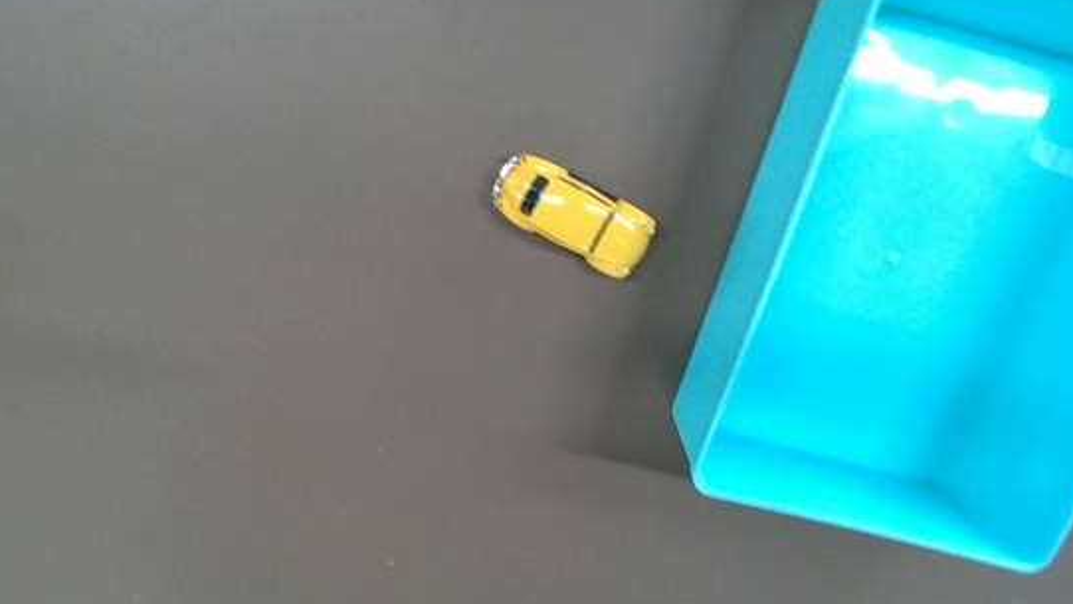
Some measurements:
The longest side of the yellow beetle car is approximately 4.3in.
The estimated depth of the yellow beetle car from the camera is 19.4in.
To grasp the yellow beetle car, the gripper must open about 1.7in.
The segment joining the yellow beetle car near (575,214) and the turquoise bin near (741,290) has a length of 4.5in.
